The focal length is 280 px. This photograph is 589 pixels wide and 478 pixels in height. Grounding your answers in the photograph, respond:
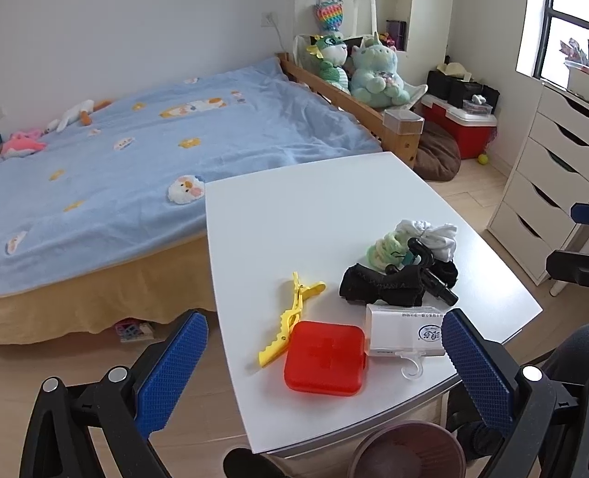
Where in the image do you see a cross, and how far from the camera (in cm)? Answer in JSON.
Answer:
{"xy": [325, 357], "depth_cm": 21.6}

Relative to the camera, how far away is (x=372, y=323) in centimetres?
20.8

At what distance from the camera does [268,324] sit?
0.867ft

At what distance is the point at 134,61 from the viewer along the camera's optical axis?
1.093 metres

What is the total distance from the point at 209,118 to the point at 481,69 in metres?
1.610

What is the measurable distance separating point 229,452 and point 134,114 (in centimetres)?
129.4

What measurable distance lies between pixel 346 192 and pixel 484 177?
137.5cm

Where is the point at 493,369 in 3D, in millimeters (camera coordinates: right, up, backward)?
(58, -40, -62)

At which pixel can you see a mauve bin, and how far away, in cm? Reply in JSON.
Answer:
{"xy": [407, 469], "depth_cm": 43.9}

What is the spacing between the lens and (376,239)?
1.111 ft

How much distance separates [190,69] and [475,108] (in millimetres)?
1564

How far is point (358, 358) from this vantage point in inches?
8.38

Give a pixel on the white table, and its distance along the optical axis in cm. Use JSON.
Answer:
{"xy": [303, 209], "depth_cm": 38.5}

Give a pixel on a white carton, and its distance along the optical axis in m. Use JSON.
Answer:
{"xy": [402, 331], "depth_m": 0.202}

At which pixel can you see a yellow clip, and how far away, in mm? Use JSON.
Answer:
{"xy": [290, 322], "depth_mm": 255}

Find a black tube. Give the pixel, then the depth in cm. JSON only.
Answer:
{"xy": [430, 269], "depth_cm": 28.6}

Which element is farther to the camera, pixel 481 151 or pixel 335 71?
pixel 481 151

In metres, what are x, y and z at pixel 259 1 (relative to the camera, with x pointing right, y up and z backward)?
(-0.224, 1.212, -1.069)

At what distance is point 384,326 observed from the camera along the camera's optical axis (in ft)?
0.673

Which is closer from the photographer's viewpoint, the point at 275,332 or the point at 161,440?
the point at 275,332

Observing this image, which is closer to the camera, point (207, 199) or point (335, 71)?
point (207, 199)

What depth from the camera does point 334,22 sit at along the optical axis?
104.5cm

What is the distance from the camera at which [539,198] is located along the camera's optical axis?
720 millimetres
